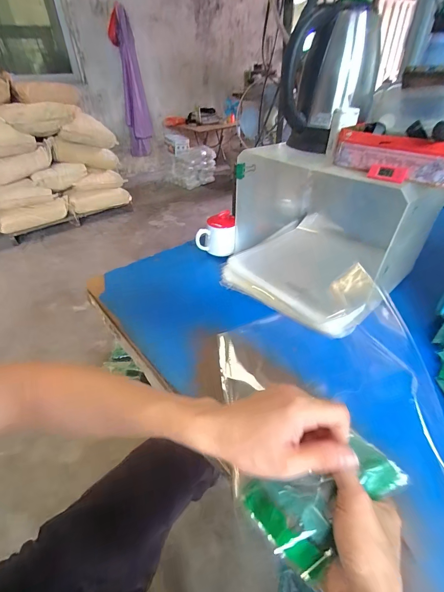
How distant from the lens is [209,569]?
0.840m

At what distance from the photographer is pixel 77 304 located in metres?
1.902

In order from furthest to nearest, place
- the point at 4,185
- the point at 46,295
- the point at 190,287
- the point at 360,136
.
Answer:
the point at 4,185
the point at 46,295
the point at 190,287
the point at 360,136

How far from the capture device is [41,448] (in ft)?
3.654

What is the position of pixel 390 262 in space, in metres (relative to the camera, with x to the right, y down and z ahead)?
(0.309, -0.061, 0.533)

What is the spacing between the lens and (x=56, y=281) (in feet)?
6.935

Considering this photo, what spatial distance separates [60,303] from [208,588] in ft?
5.749

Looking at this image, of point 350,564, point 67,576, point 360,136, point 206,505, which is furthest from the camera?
point 206,505

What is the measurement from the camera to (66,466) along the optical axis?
108.8cm

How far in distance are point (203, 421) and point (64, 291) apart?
2.039 metres

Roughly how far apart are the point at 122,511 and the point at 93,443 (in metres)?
0.832

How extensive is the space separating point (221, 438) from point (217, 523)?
0.876 meters

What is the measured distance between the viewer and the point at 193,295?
2.295ft

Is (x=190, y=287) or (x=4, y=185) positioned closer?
(x=190, y=287)

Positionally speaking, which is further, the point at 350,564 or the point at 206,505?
the point at 206,505

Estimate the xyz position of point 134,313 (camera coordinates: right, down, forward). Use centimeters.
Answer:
(-20.1, 3.9, 66.5)

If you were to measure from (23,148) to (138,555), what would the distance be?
2.690m

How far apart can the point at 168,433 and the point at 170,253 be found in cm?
58.9

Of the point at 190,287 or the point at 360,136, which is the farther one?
the point at 190,287

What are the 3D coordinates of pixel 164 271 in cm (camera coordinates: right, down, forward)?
(-15.0, -6.4, 76.3)

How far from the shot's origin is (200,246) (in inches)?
31.56

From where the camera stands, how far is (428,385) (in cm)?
48.5

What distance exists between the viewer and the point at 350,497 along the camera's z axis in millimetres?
259
